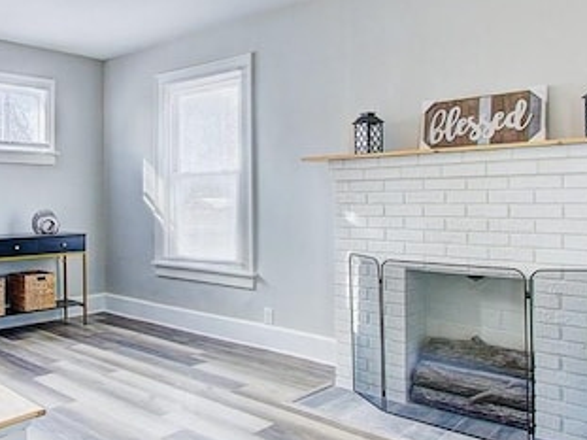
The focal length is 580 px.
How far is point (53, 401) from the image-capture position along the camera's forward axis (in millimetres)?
3035

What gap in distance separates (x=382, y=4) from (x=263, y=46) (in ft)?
3.11

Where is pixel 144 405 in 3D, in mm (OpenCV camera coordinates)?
(-816, 1013, 3071)

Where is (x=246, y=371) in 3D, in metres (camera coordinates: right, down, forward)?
(-0.32, 0.98, 3.78)

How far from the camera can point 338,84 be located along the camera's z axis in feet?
13.0

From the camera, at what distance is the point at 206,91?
4712 mm

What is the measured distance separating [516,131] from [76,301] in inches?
151

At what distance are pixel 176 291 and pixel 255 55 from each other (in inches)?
81.8

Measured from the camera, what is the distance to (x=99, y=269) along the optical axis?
542cm

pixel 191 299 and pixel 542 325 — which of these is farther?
pixel 191 299

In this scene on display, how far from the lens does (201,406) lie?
10.2 ft

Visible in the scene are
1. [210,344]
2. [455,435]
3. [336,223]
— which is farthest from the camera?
[210,344]

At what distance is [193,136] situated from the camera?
15.7 feet

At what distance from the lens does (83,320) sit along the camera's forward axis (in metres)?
4.92

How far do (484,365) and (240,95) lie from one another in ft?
8.16

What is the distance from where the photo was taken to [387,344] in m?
3.41

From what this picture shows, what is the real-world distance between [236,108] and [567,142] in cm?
239

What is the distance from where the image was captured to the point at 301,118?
416 centimetres

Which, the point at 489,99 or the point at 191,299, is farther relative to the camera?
the point at 191,299

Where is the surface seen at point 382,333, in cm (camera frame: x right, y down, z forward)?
(47, 63, 342)

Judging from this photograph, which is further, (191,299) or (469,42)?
(191,299)

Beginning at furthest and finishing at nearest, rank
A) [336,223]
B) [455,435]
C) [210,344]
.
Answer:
[210,344] → [336,223] → [455,435]

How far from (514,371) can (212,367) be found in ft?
5.73
